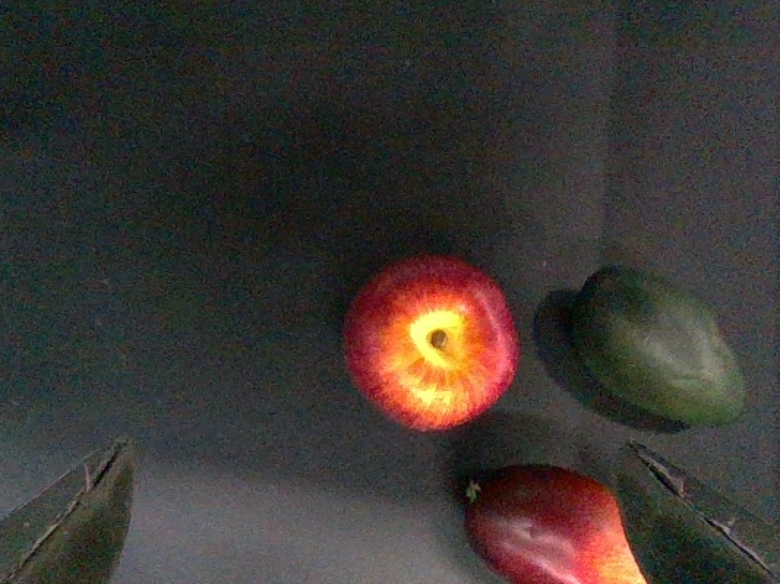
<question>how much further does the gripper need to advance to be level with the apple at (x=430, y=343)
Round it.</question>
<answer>14 cm</answer>
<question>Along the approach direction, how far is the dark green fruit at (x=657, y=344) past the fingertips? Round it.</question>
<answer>16 cm</answer>
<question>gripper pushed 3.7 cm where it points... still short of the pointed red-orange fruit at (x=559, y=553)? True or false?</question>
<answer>true</answer>
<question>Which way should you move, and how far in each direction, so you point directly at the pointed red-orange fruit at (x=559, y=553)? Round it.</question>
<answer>right: 9 cm, down: 14 cm</answer>
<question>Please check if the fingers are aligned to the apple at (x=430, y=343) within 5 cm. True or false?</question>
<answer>false</answer>
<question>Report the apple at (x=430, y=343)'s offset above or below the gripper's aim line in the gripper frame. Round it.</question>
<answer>down: 6 cm</answer>
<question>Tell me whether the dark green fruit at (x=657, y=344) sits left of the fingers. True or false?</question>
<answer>false</answer>
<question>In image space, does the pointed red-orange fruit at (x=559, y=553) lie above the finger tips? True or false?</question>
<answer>false</answer>
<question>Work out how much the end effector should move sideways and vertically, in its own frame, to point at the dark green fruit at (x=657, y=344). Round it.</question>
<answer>right: 15 cm, down: 8 cm</answer>
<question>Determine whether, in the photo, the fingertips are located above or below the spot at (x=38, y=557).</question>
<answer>above</answer>
